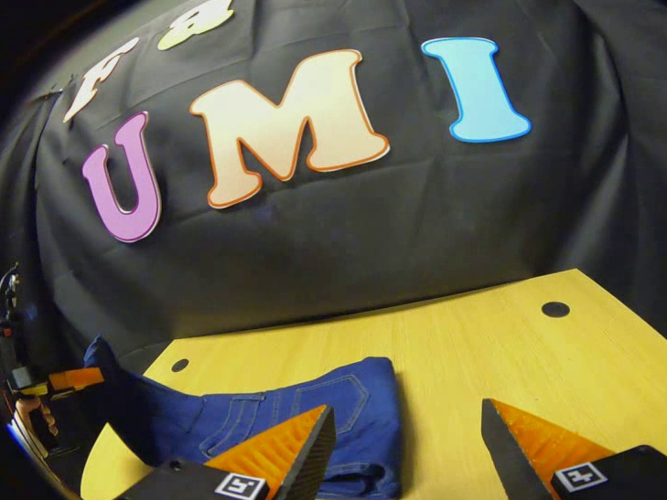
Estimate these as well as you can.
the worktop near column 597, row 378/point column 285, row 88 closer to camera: the worktop near column 597, row 378
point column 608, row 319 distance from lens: 32.7 cm
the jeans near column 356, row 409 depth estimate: 32.4 cm
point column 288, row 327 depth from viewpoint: 65.6 cm
